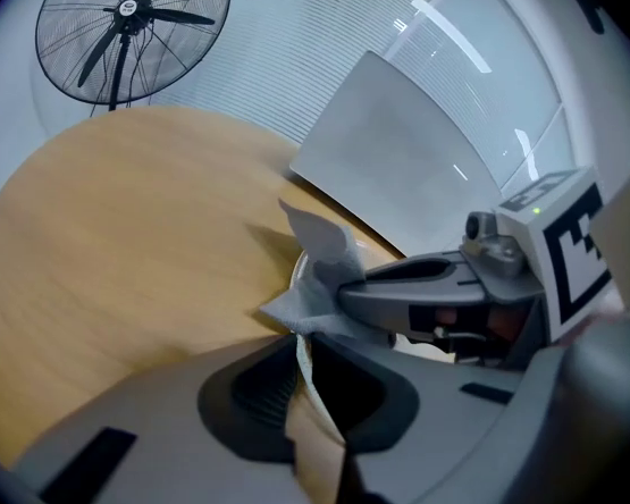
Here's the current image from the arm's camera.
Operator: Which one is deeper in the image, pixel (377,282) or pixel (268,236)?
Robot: pixel (268,236)
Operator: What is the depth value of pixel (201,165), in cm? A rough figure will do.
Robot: 19
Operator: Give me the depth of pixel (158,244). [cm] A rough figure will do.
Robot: 10
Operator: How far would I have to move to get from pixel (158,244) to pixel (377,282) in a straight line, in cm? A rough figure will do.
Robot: 17
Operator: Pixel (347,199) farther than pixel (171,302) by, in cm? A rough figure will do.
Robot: 23
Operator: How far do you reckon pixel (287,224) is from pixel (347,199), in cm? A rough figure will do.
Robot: 15
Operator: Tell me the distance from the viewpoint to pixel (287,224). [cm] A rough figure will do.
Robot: 21
